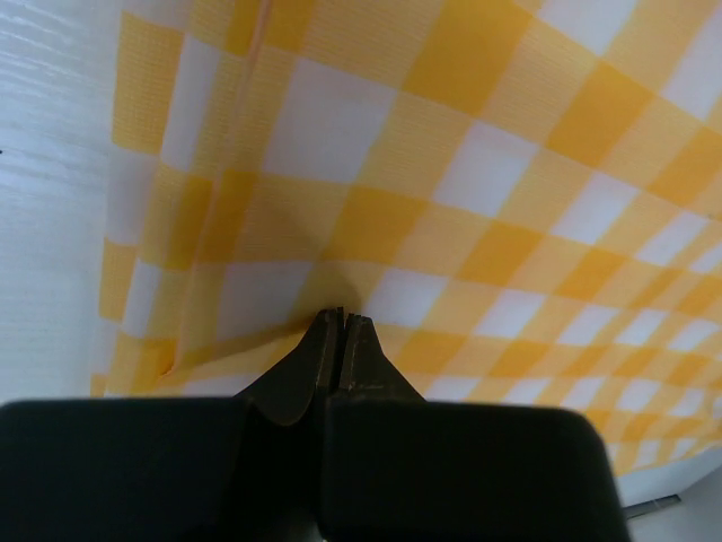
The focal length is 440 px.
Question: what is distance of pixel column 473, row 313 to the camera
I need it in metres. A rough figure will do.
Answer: Close to 0.17m.

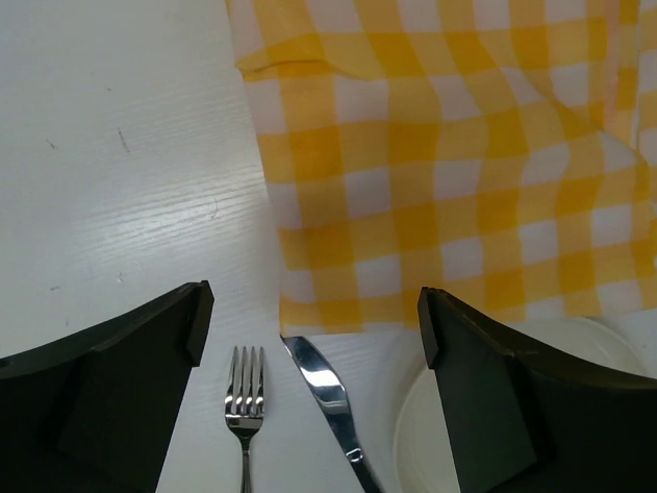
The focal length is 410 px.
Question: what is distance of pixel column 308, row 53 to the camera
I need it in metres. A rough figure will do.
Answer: Close to 0.19m.

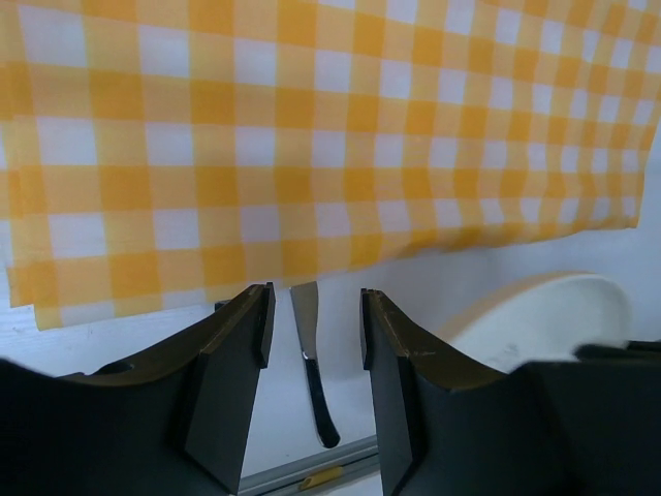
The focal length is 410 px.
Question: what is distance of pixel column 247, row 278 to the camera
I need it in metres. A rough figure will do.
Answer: Close to 0.27m.

